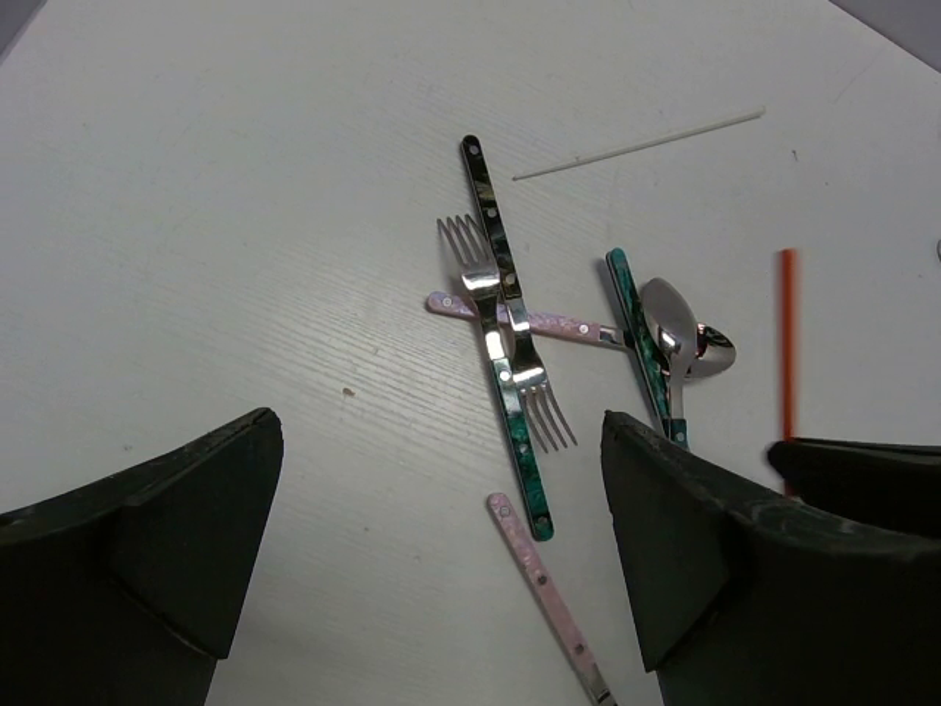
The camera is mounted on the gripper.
Tell me the sideways distance I'd have to cover to line up with the pale thin strip at (756,113). Roughly is fine. Spell it out.
Right by twenty-four centimetres
What side-to-side motion aligns the claw with the spoon at (671,322)? Roughly is fine. Spell it out.
Right by fourteen centimetres
Tell me whether the jaws would still fall short of the spoon at (671,322) once pushed 10 centimetres along their axis.
Yep
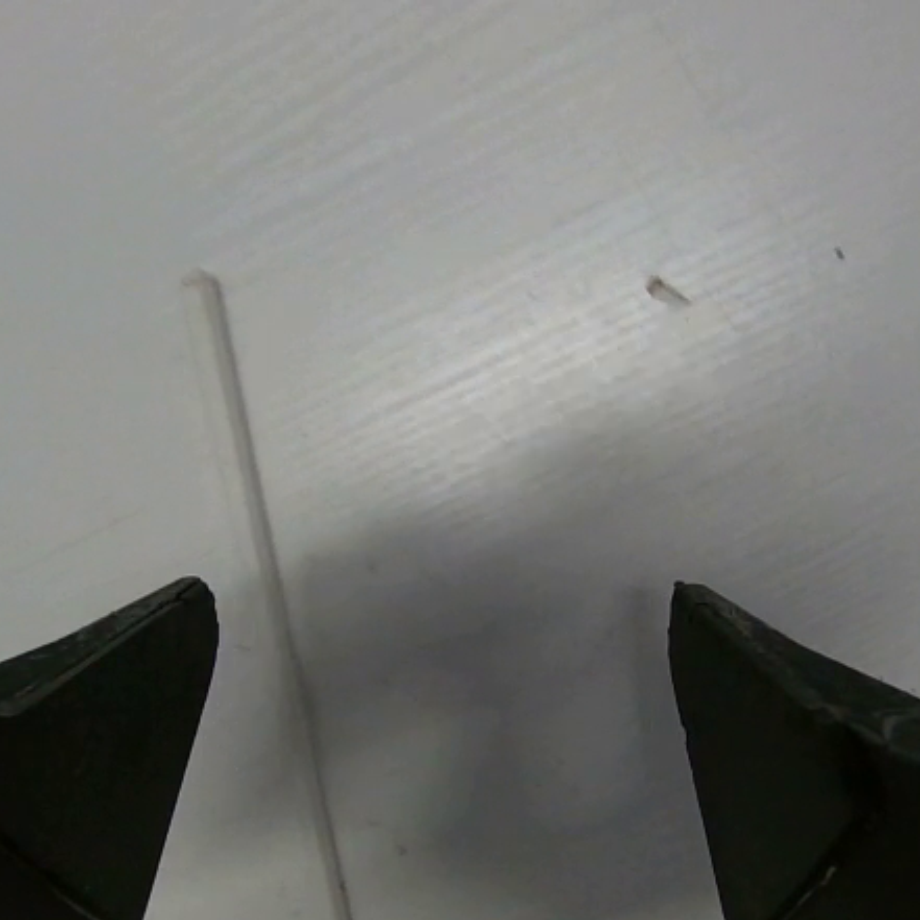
Tell me the sideways distance I'd have to cover to line up with the pale thin strip. Roughly is fine. Spell it out.
Left by five centimetres
Tell me whether the jaws would still fall short of the pale thin strip once pushed 4 centimetres along their axis.
Yep
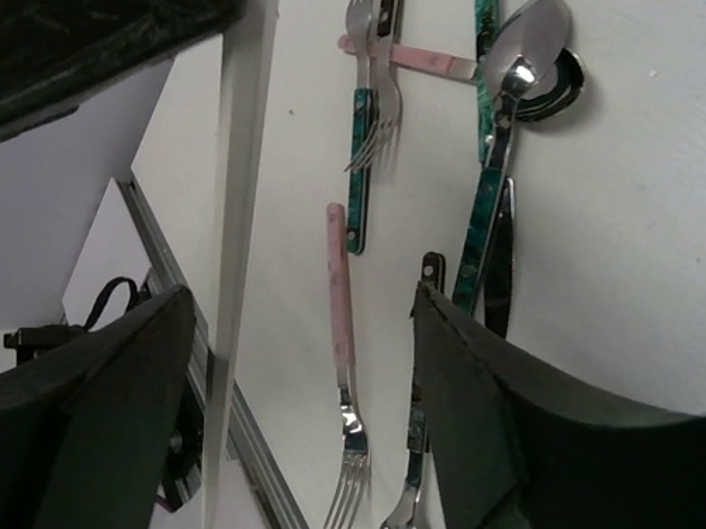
Tell me the sideways distance I'd have to cover to line up with the slim metal fork at (352,484). Roughly is fine. Spell it out.
Right by two centimetres
